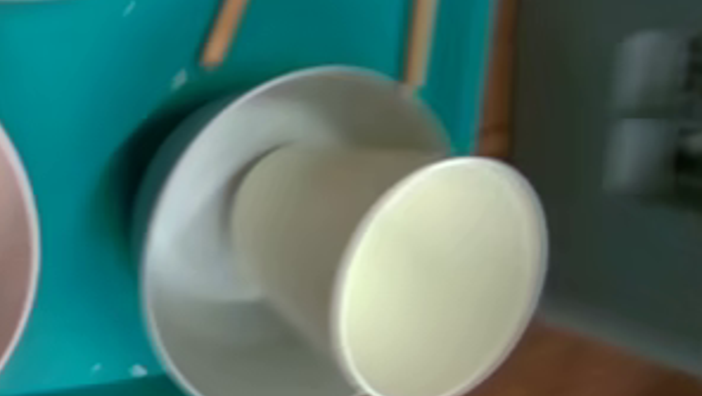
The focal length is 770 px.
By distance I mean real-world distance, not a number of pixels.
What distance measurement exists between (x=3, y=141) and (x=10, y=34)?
0.173ft

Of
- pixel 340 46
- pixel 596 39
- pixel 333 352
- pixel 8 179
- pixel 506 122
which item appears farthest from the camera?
pixel 506 122

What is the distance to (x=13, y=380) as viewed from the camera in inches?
9.65

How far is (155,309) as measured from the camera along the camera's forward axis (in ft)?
0.783

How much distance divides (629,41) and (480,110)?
6.3 cm

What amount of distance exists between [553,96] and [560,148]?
0.071 feet

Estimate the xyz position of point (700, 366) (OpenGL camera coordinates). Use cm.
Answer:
(12.7, -6.3, -30.4)

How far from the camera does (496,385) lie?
1.272 ft

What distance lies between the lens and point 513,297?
0.807 ft

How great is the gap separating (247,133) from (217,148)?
1.2 cm

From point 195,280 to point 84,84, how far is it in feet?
0.254

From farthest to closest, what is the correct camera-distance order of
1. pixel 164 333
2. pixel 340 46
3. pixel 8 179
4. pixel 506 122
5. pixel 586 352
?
pixel 586 352
pixel 506 122
pixel 340 46
pixel 164 333
pixel 8 179

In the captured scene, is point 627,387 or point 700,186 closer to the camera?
point 700,186

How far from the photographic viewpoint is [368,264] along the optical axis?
0.709 ft

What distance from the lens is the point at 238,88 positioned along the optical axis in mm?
271

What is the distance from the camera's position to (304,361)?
29.7 centimetres

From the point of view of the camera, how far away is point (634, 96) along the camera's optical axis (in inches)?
12.09

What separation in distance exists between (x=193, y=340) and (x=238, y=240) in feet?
0.125

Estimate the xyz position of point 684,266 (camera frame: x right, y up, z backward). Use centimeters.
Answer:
(12.0, -2.6, -30.2)

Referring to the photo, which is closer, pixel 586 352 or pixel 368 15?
pixel 368 15

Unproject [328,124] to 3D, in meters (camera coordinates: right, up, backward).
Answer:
(-0.009, 0.026, -0.276)

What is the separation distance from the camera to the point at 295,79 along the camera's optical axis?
9.90 inches

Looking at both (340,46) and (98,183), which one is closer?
(98,183)
